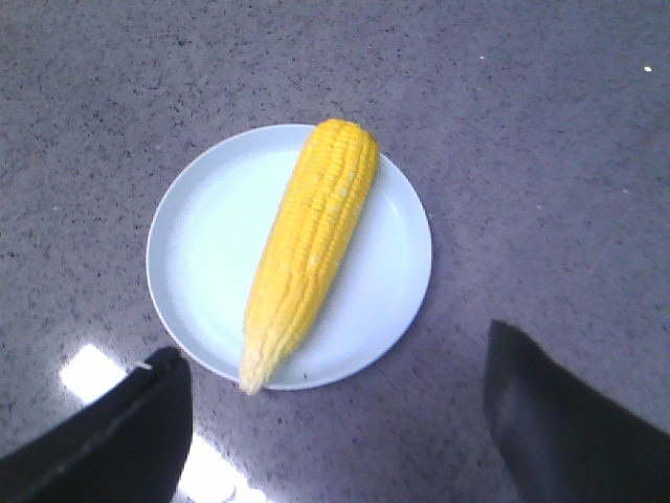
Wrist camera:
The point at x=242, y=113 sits 388 mm from the camera.
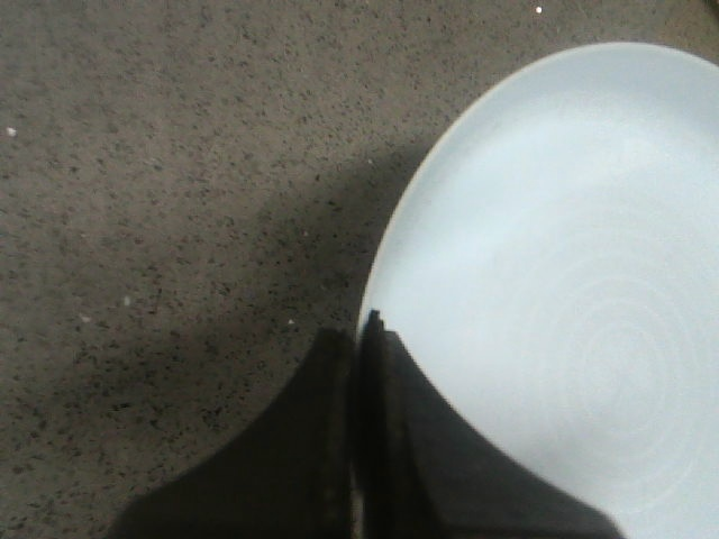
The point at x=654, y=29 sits 362 mm from the camera.
